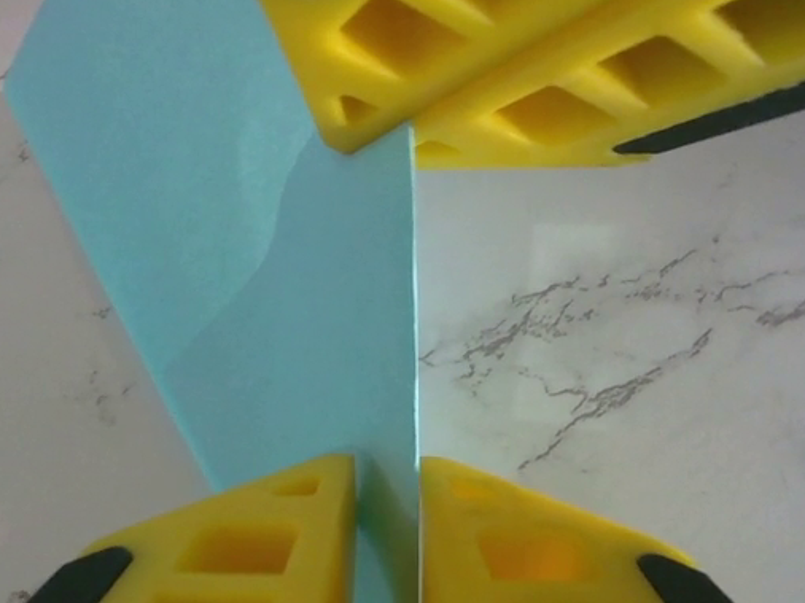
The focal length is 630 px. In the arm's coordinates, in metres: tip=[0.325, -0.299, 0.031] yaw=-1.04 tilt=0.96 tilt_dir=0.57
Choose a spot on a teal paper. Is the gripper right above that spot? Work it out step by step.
Teal paper: pixel (247, 248)
Spot straight below the gripper: (384, 488)
Gap right in the image ~ -0.024 m
Gap up in the image ~ 0.040 m
Image right, in the arm's axes = (cos(yaw), sin(yaw)) = (cos(-1.04), sin(-1.04)) = (0.506, -0.862)
Image up, in the arm's axes = (-sin(yaw), cos(yaw)) = (0.862, 0.506)
Move = gap right * image right + gap up * image up = -0.024 * (0.506, -0.862) + 0.040 * (0.862, 0.506) = (0.022, 0.041) m
Target = tip + move = (0.325, -0.299) + (0.022, 0.041) = (0.347, -0.258) m
Length of the move = sqrt(0.022**2 + 0.041**2) = 0.047 m
Lined up (within 0.02 m)? 0.047 >= 0.02, so no
